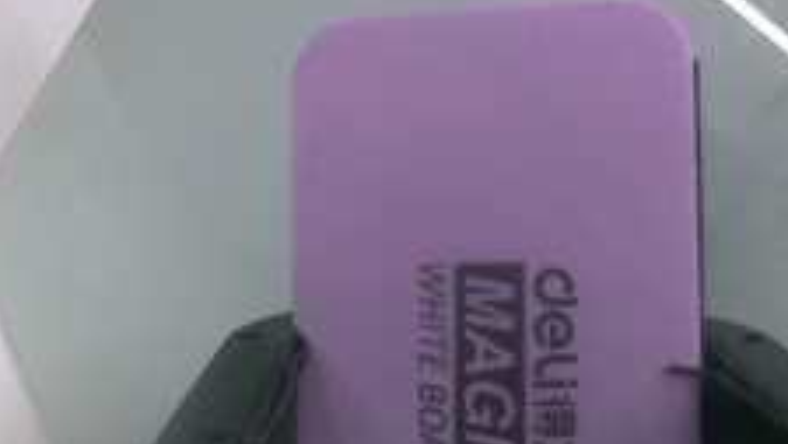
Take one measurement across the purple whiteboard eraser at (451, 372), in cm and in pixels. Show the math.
Actual size ≈ 3.9 cm
Edges: (306, 372), (667, 372)
Size in the image = 667 − 306 = 361 px
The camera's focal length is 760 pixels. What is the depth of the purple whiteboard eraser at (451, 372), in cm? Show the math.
Distance from the camera = focal length × actual size / size in the image = 760 × 3.9 / 361 = 8.2 cm
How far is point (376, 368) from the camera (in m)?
0.083
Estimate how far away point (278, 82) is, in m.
0.157
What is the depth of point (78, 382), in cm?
19.0
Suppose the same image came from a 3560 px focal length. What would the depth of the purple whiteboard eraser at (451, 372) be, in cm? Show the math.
Distance from the camera = focal length × actual size / size in the image = 3560 × 3.9 / 361 = 38.5 cm
